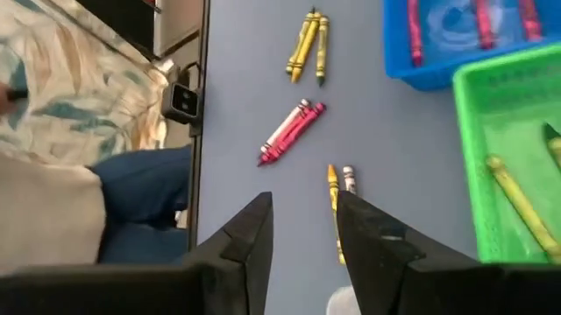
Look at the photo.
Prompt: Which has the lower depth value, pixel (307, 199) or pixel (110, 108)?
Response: Pixel (307, 199).

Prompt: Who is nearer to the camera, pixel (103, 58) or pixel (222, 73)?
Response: Pixel (222, 73).

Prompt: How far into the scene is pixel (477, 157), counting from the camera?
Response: About 18.0 centimeters.

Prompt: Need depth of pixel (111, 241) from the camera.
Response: About 71.0 centimeters.

